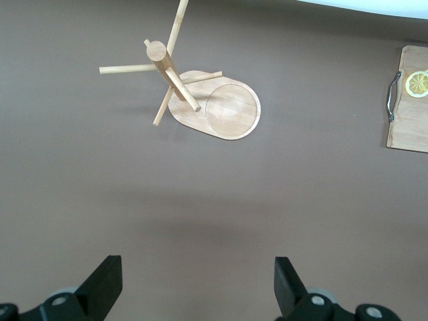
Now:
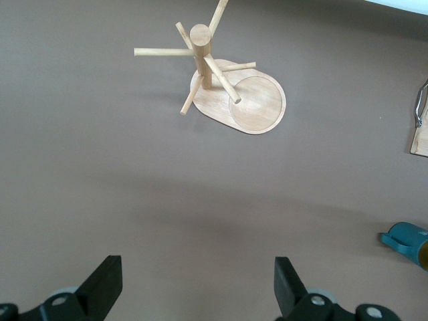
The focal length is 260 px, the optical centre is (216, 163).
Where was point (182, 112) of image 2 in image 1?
[154, 123]
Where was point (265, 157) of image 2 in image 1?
[245, 161]
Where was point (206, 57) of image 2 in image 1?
[167, 71]
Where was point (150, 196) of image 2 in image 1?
[136, 207]
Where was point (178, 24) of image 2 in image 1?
[146, 41]
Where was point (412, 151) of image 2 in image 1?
[388, 145]
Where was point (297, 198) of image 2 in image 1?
[280, 199]
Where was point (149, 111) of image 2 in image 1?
[129, 125]
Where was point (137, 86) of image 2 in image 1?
[116, 102]
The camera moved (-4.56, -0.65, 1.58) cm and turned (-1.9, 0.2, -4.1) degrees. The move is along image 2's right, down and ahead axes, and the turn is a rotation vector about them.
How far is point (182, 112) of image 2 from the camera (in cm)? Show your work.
Same point in image 1: (154, 123)
Lens distortion: small
With the camera's turn undone = (154, 123) rotated by (1.9, -0.2, 4.1) degrees = (156, 110)
Shift in x = 156 - 182 = -26 px
Pixels from centre = 156 - 216 = -60 px
Depth = (focal length · move right - pixels from centre · move ahead) / shift = (260 · (-4.56) - (-60) · 1.58) / (-26) = (-1185.6 - (-94.8)) / (-26) = -1090.8 / (-26) = 42.0 cm
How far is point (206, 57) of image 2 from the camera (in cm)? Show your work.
Same point in image 1: (167, 71)
Lens distortion: small
With the camera's turn undone = (167, 71) rotated by (1.9, -0.2, 4.1) degrees = (173, 58)
Shift in x = 173 - 206 = -33 px
Pixels from centre = 173 - 216 = -43 px
Depth = (focal length · move right - pixels from centre · move ahead) / shift = (260 · (-4.56) - (-43) · 1.58) / (-33) = (-1185.6 - (-67.94)) / (-33) = -1117.66 / (-33) = 33.9 cm
